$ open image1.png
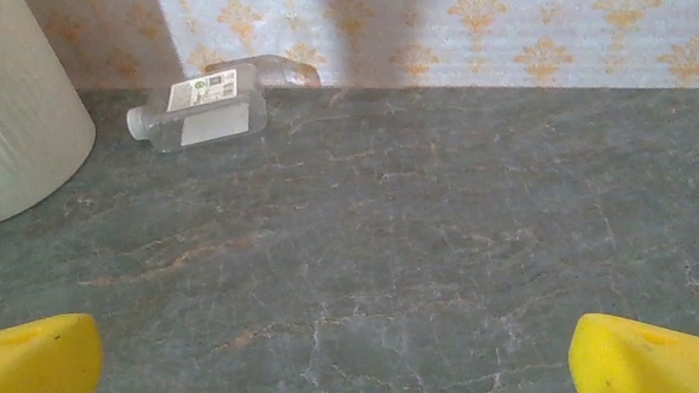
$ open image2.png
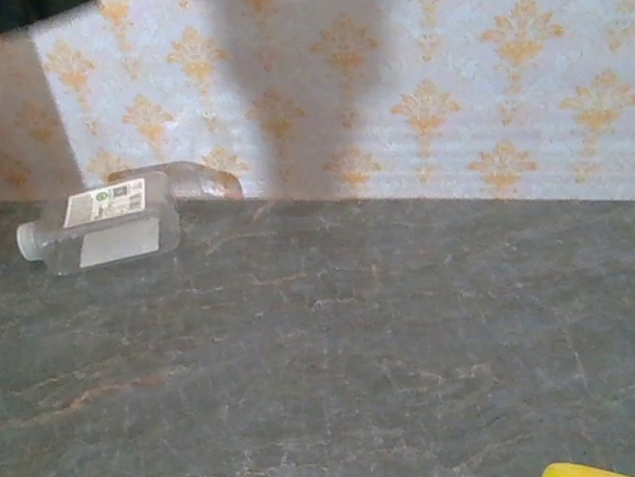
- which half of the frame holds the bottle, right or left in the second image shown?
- left
